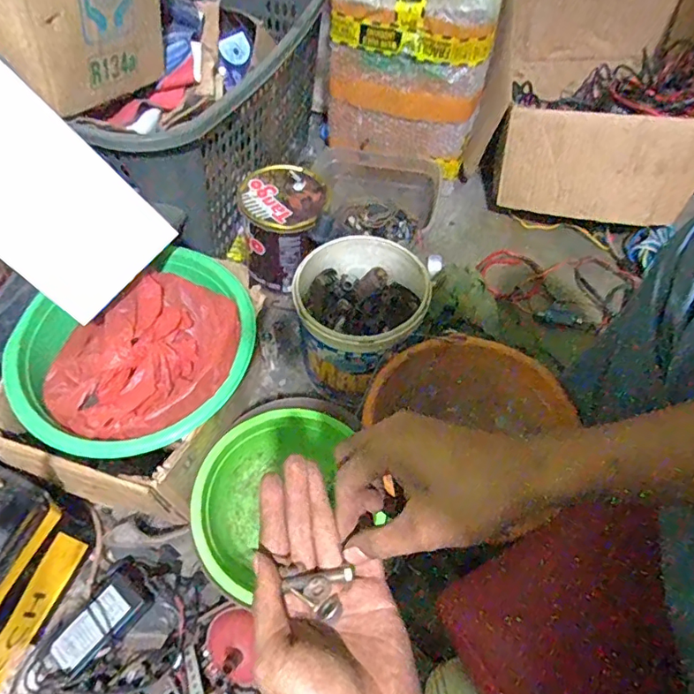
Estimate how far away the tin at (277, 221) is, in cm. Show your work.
Endpoints: (282, 163), (282, 294)
Actual size ≈ 22.1 cm
Size in pixels = 294 − 163 = 131 px
Focal length ≈ 510 px
Depth = focal length × actual size ÷ size in pixels = 510 × 22.1 ÷ 131 = 86.0 cm
